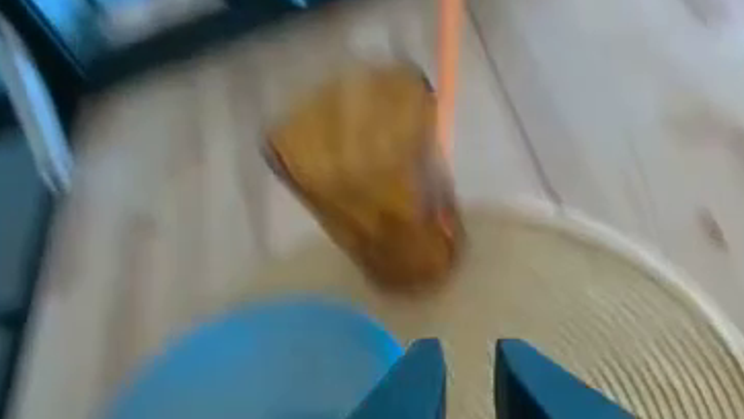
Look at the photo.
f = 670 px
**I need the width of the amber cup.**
Probably around 7.3cm.

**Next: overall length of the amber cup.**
I'd say 11.8cm.

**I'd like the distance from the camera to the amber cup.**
30.9cm from the camera.

